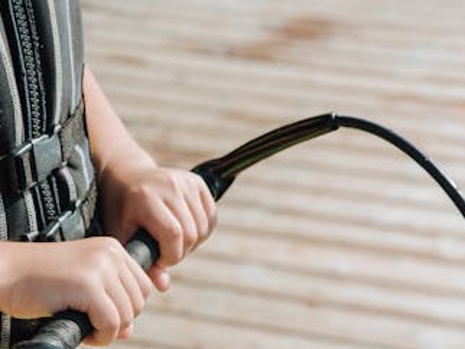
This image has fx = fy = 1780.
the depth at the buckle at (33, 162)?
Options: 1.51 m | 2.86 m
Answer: 1.51 m
